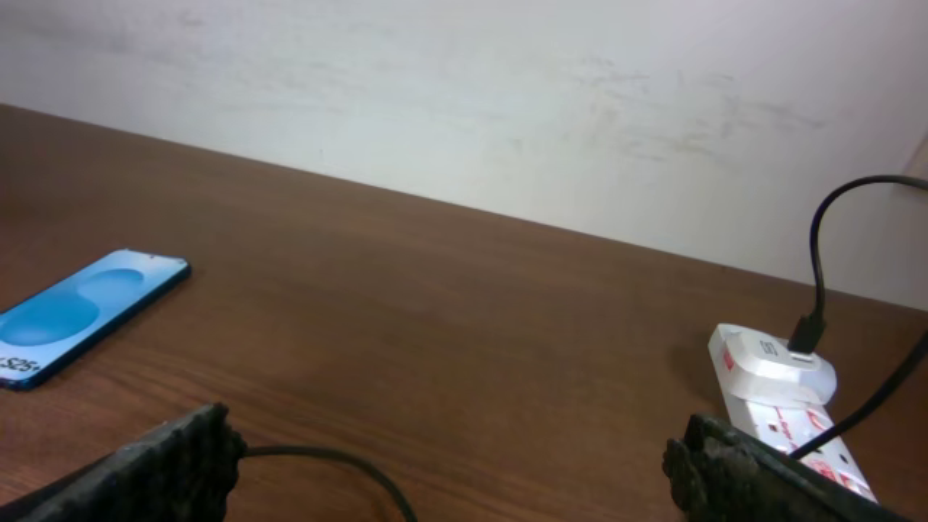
Operator: If I'm looking through this camera, how far away is the phone, in millimeters? Answer in JSON.
Robot: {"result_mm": 337}
Operator: Is the phone leftwards compared to the claw? Answer in JSON.
Robot: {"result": true}
